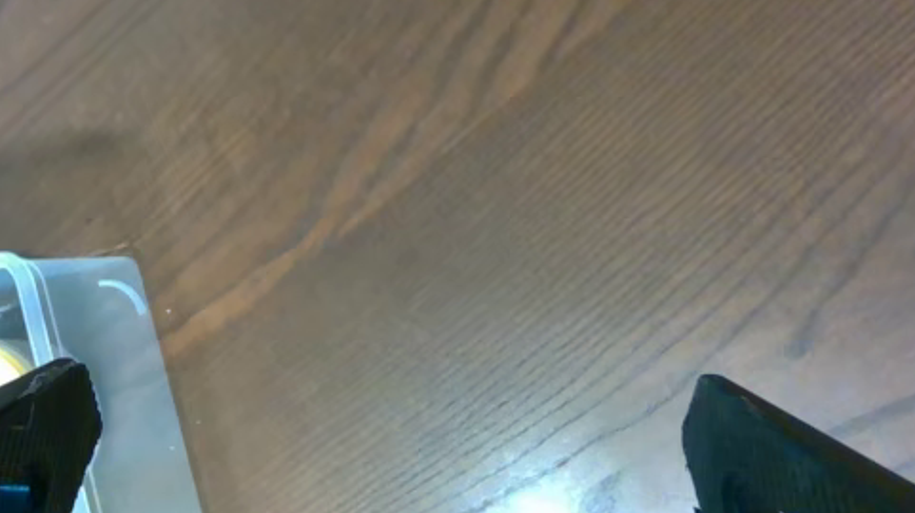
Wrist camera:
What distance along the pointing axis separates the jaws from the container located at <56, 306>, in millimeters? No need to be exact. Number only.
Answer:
181
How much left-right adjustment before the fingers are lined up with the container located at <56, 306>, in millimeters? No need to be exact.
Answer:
left: 163
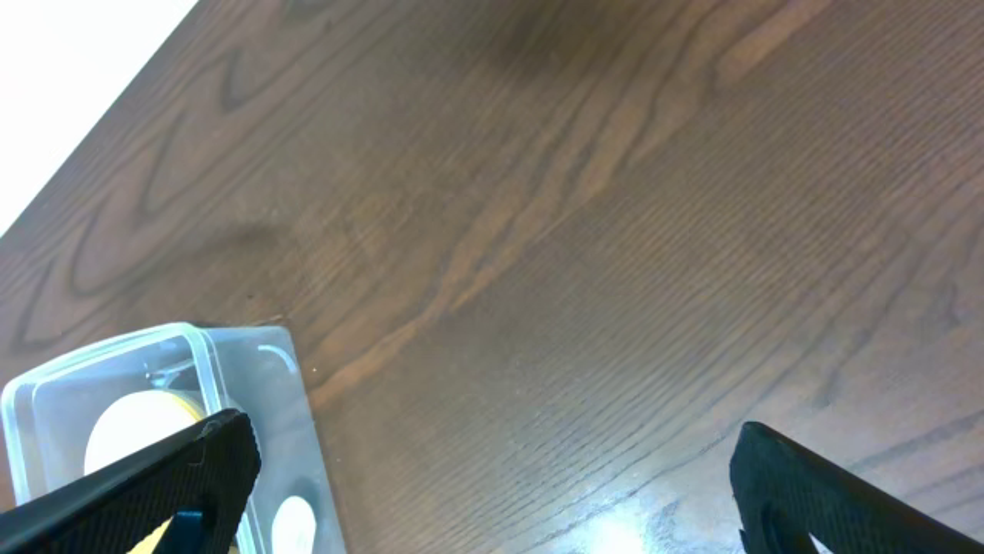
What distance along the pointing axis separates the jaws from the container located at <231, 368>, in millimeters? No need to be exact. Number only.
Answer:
185
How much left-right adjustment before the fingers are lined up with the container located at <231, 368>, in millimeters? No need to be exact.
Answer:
left: 161
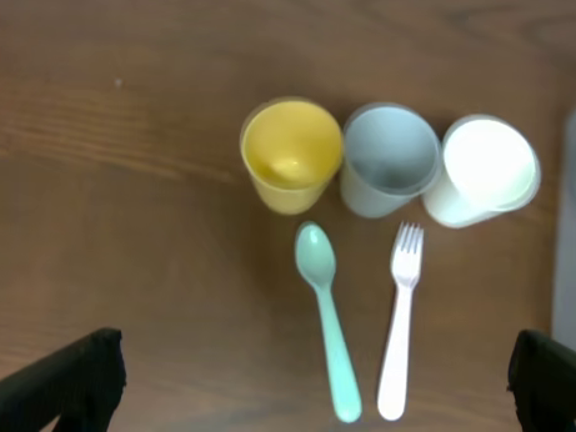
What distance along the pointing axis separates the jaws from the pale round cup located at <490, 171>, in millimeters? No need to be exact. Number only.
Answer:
244
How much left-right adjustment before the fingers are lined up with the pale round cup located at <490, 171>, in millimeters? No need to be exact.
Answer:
right: 149
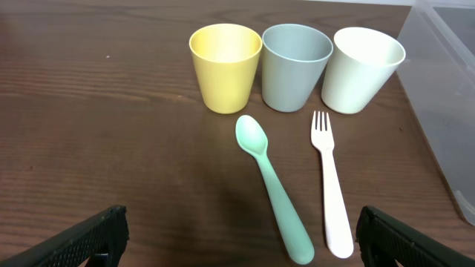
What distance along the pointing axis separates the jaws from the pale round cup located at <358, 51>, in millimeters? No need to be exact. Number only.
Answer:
240
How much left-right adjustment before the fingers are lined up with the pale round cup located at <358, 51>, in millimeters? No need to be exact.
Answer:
right: 148
